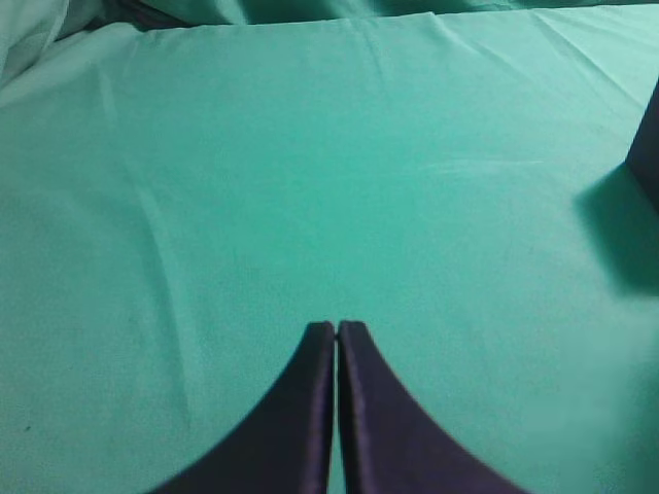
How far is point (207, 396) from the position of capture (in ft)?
0.85

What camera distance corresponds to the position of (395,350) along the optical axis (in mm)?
271

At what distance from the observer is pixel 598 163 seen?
0.39 meters

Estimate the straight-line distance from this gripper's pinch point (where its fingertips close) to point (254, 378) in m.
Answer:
0.16

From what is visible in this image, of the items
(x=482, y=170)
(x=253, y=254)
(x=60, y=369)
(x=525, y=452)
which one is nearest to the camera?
(x=525, y=452)

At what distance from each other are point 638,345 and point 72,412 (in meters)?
0.29

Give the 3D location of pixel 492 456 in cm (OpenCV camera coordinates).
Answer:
(7.2, 10.1, 22.7)

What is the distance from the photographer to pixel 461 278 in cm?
30.6

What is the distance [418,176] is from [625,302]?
0.16 meters

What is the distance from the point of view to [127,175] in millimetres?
400

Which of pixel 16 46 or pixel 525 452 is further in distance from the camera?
pixel 16 46

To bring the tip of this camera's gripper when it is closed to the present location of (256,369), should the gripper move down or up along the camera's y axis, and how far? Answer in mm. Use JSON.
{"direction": "down", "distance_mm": 42}

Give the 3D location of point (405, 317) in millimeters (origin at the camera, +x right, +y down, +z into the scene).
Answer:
(43, 49, 286)

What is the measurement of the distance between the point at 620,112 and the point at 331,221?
28.1cm

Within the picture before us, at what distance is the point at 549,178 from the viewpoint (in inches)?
14.75

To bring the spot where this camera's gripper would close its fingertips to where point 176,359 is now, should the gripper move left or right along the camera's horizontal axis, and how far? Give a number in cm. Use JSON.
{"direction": "left", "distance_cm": 8.5}

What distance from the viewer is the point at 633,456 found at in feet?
0.73

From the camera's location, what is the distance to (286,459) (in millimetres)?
66

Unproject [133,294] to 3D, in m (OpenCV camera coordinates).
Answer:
(-0.120, 0.040, 0.311)

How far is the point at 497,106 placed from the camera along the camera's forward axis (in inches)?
17.73

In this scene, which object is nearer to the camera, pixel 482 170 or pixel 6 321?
pixel 6 321

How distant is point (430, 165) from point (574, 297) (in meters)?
0.15

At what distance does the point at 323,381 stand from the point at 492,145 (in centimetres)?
35.7

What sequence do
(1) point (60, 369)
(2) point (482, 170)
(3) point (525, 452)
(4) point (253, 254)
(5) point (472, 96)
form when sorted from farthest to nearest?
1. (5) point (472, 96)
2. (2) point (482, 170)
3. (4) point (253, 254)
4. (1) point (60, 369)
5. (3) point (525, 452)

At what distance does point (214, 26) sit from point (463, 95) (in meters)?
0.32

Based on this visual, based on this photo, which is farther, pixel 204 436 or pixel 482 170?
pixel 482 170

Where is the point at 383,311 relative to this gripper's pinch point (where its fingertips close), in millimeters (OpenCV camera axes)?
(29, 15, 170)
